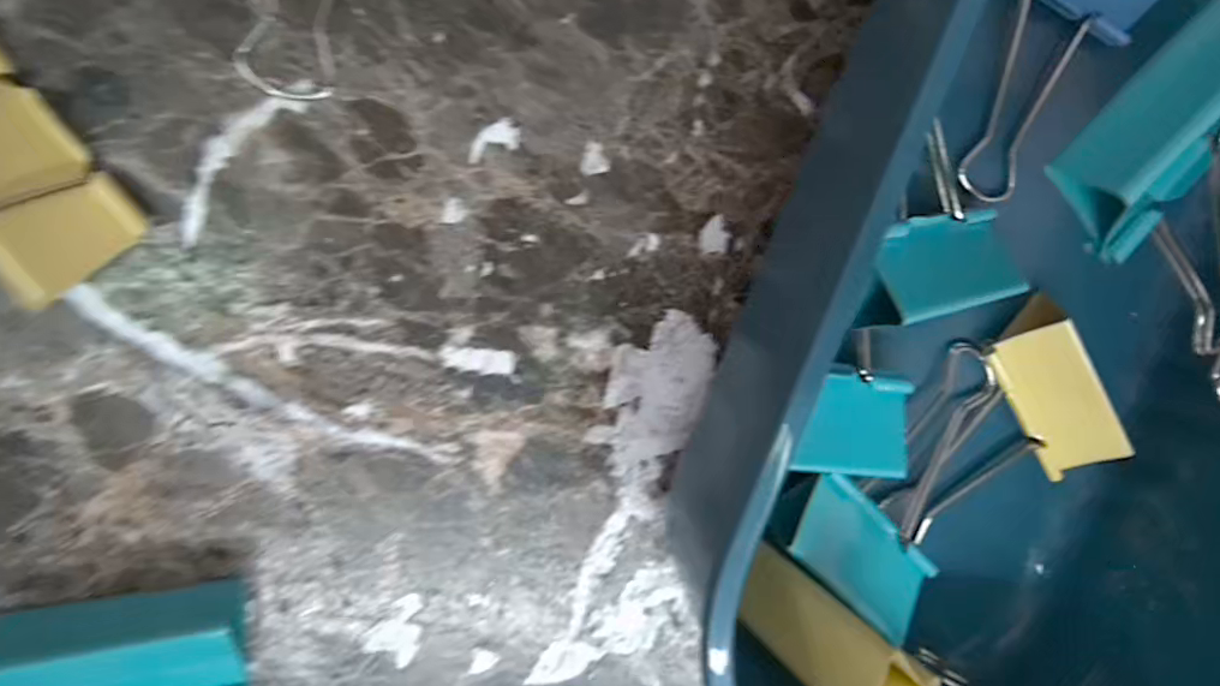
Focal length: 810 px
> I need the width of the yellow clip near (1038, 363).
2.6 centimeters.
> What is the distance between the camera and the dark teal storage box near (1118, 592)?
23.5 centimeters.
> What does the yellow clip near (1038, 363) measure lengthwise?
4.6 centimeters.
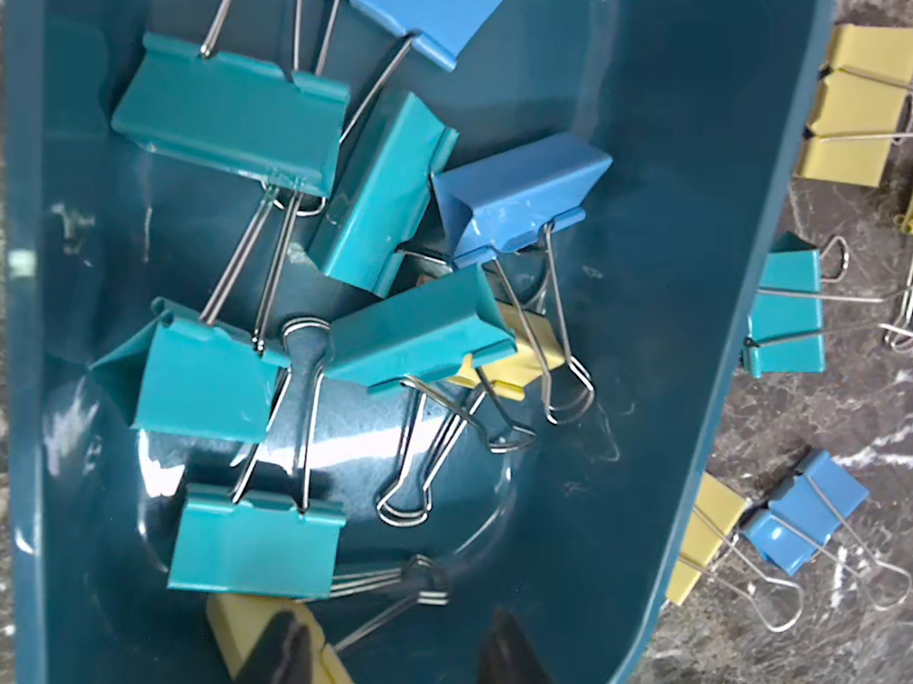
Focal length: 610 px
> I need the width of the teal clip near (416, 334).
2.7 centimeters.
> What is the distance between the camera and the yellow clip near (242, 615)?
17.7 centimeters.
> What does the teal clip near (416, 334) measure lengthwise?
5.1 centimeters.
